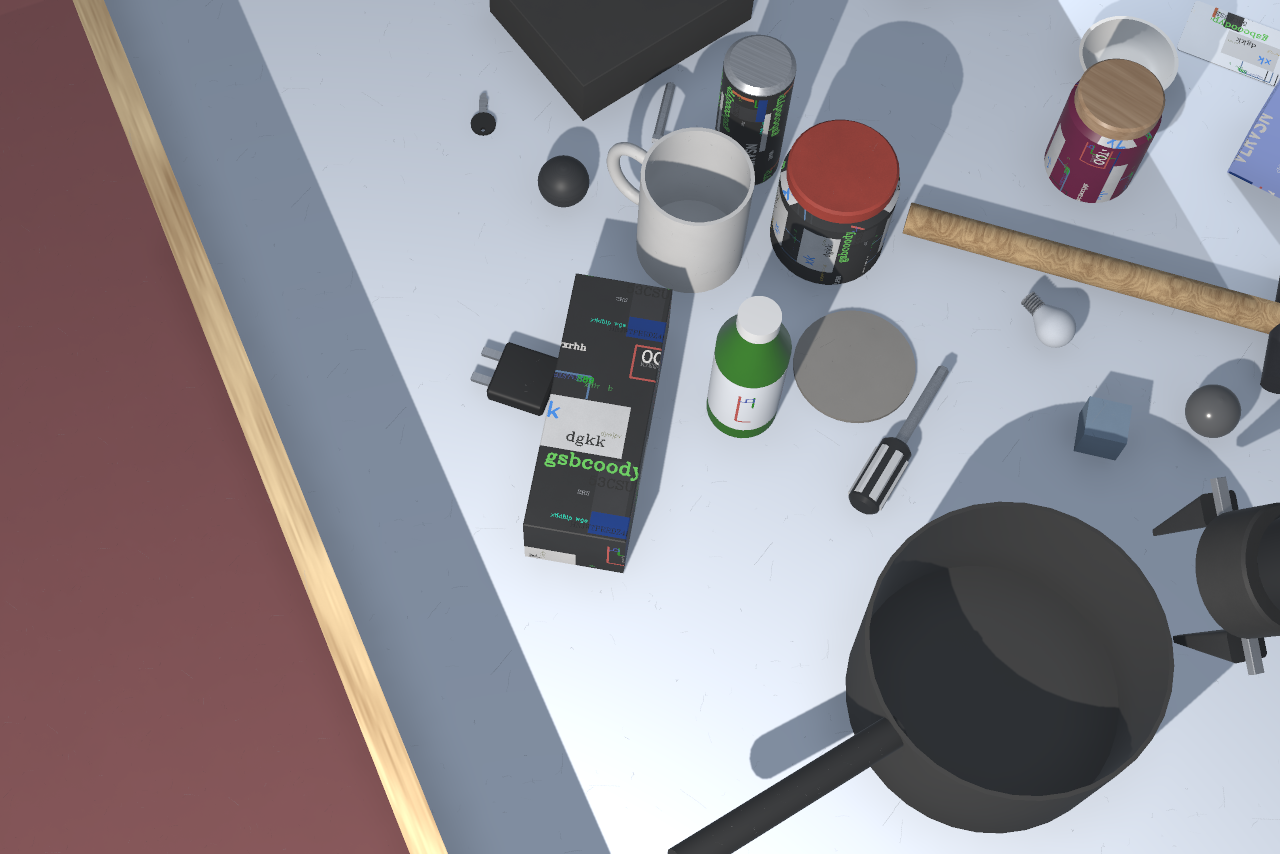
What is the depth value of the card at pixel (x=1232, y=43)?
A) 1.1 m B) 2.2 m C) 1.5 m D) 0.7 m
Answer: C)
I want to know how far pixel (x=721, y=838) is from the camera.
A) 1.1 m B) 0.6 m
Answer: A)
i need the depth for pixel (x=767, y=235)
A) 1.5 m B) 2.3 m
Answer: A)
